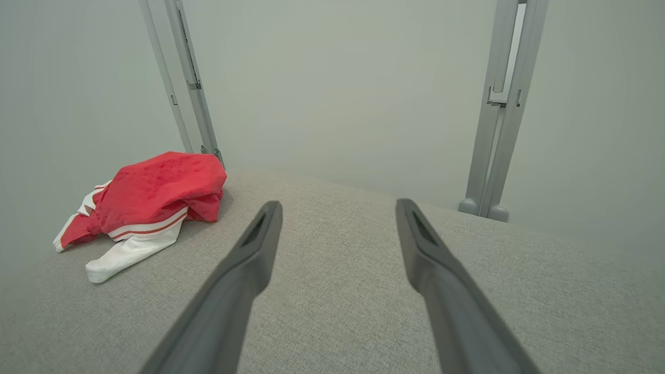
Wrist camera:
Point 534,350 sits 0.225 m from the camera.
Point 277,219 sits 0.101 m from the camera.
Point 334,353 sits 0.235 m from the camera.
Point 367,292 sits 0.287 m from the camera.
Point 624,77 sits 0.457 m from the camera.
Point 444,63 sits 0.600 m from the camera.
